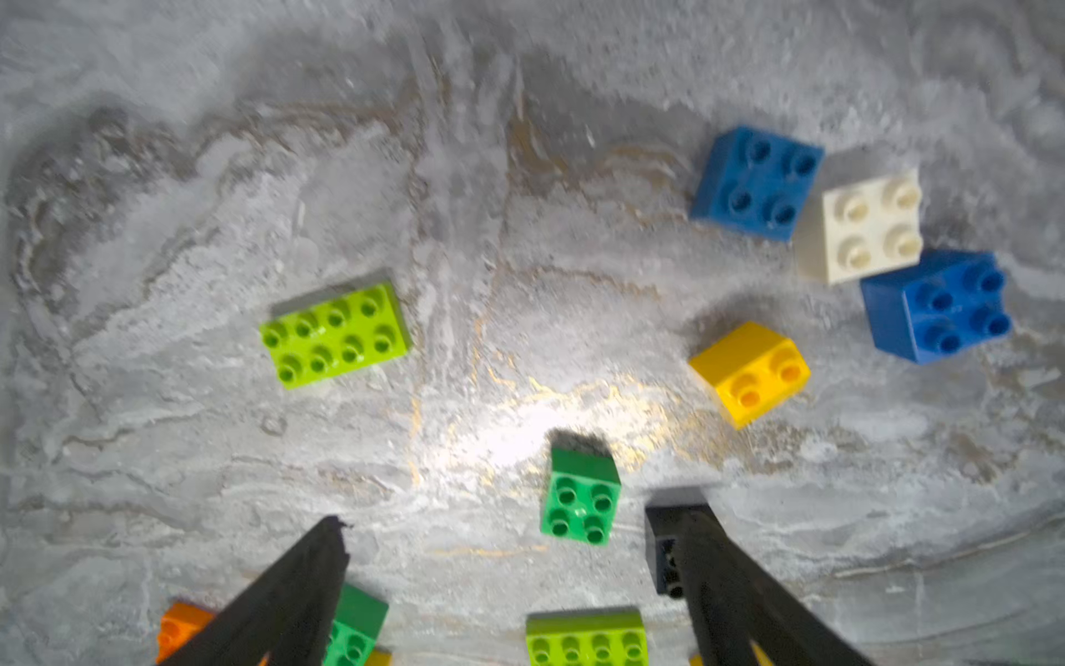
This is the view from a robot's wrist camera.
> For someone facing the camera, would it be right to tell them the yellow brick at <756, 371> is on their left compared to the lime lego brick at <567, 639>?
yes
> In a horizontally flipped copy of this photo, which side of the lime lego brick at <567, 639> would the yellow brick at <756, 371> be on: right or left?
left
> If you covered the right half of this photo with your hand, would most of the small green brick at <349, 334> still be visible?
yes
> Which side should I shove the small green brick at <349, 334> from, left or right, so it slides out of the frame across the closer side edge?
right
